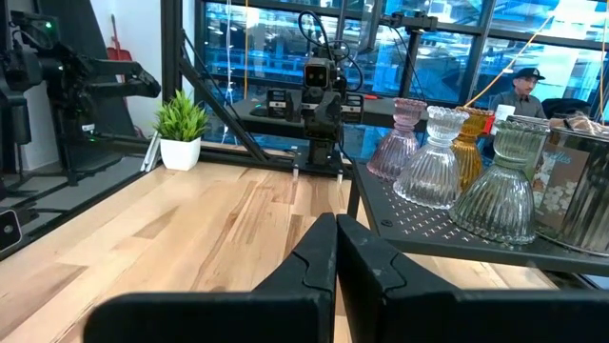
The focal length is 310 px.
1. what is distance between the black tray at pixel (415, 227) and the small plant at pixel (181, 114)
571 millimeters
